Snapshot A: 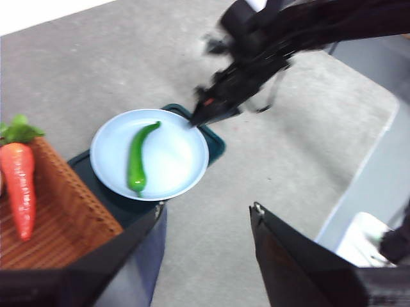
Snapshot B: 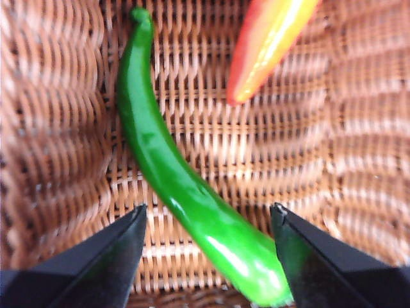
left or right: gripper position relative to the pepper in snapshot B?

left

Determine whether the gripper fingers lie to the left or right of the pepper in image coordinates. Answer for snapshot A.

right

